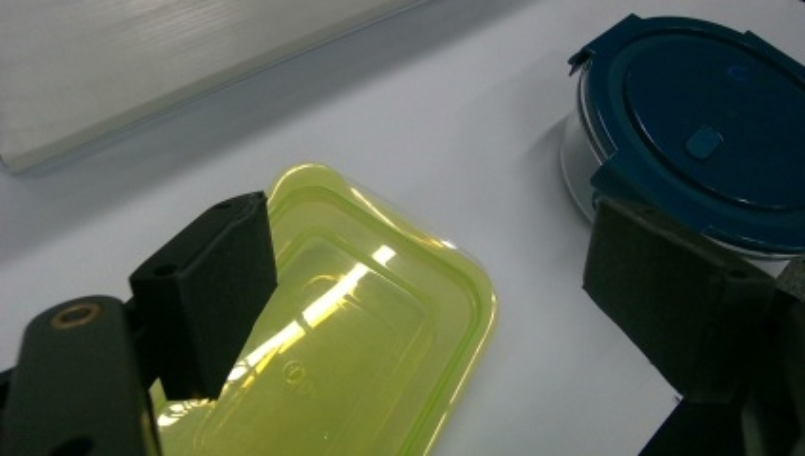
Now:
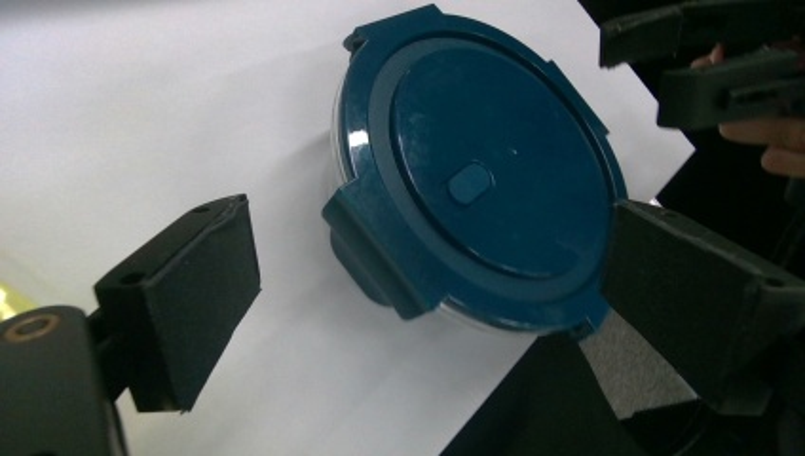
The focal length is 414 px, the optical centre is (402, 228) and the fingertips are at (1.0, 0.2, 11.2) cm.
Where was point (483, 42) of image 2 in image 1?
[682, 32]
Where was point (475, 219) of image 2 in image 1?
[714, 169]
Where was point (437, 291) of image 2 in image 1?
[699, 223]
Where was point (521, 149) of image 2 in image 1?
[739, 110]
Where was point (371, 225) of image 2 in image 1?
[636, 181]
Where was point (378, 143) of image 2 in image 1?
[623, 124]
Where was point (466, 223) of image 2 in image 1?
[707, 172]
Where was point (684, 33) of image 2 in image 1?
out of view
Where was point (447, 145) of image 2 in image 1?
[676, 117]
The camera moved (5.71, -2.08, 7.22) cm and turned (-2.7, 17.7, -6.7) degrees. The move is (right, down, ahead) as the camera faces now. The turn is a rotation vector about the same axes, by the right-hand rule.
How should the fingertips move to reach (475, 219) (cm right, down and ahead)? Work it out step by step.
Same point in image 1: (714, 169)
Lens distortion: small
Without the rotation = (714, 169) rotated by (2.7, -17.7, 6.7) degrees = (553, 184)
Shift in x = 553 - 475 = 78 px
Pixels from centre = 553 - 402 = 151 px
Depth = (focal length * move right - pixels from centre * move ahead) / shift = (414 * 5.71 - 151 * 7.22) / 78 = (2363.94 - 1090.22) / 78 = 1273.72 / 78 = 16.3 cm
Right of the camera = (x - centre x) * depth / focal length = (475 - 402) * 16.3 / 414 = 2.9 cm
Down from the camera = (y - centre y) * depth / focal length = (219 - 228) * 16.3 / 414 = -0.4 cm
Offset = (right, down, depth) - fingertips = (2.9, -0.4, 16.3) - (1.0, 0.2, 11.2) = (1.9, -0.6, 5.1) cm
Between the fingers? no
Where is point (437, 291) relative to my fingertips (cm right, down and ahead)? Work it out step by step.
Same point in image 1: (699, 223)
Lens distortion: small
Without the rotation = (699, 223) rotated by (2.7, -17.7, 6.7) degrees = (536, 228)
Shift in x = 536 - 437 = 99 px
Pixels from centre = 536 - 402 = 134 px
Depth = (focal length * move right - pixels from centre * move ahead) / shift = (414 * 5.71 - 134 * 7.22) / 99 = (2363.94 - 967.48) / 99 = 1396.46 / 99 = 14.1 cm
Right of the camera = (x - centre x) * depth / focal length = (437 - 402) * 14.1 / 414 = 1.2 cm
Down from the camera = (y - centre y) * depth / focal length = (291 - 228) * 14.1 / 414 = 2.1 cm
Offset = (right, down, depth) - fingertips = (1.2, 2.1, 14.1) - (1.0, 0.2, 11.2) = (0.2, 1.9, 2.9) cm
Between the fingers? no
